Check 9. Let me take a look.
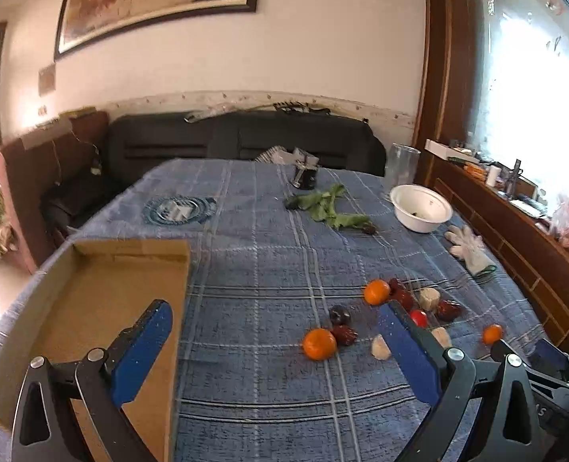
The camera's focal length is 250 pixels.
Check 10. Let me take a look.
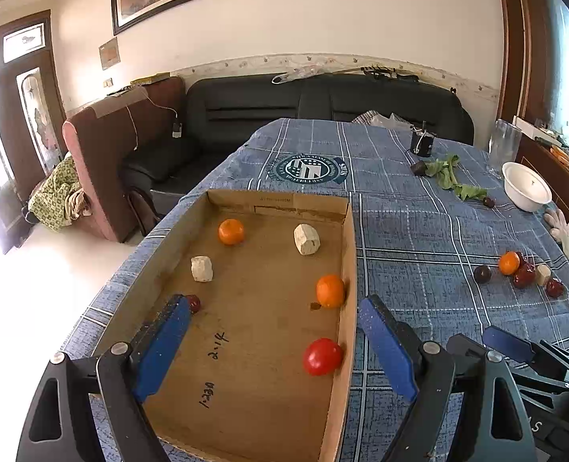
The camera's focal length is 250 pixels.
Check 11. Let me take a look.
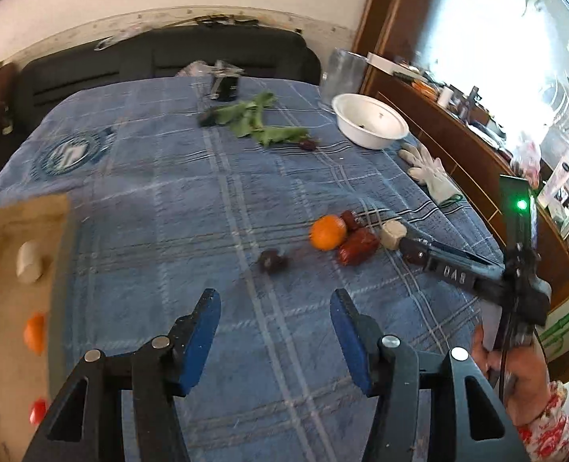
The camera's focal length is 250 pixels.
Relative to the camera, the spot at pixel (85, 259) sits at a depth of 6.7 inches.
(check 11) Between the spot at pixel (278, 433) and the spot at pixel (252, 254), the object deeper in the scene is the spot at pixel (252, 254).
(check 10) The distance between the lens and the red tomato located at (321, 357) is 6.6 inches.
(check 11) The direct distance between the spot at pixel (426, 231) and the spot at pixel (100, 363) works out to 14.1 inches.
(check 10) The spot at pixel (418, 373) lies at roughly 2.4 inches from the camera.
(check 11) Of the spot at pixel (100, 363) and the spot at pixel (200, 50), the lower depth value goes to the spot at pixel (100, 363).
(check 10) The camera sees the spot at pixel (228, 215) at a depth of 13.5 inches.
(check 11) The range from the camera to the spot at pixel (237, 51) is 38.6 inches.
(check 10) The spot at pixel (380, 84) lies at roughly 44.3 inches from the camera.
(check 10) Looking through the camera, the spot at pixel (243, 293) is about 9.5 inches away.
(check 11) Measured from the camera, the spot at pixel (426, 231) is 11.8 inches away.
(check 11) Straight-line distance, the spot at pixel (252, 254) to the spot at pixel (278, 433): 6.0 inches.
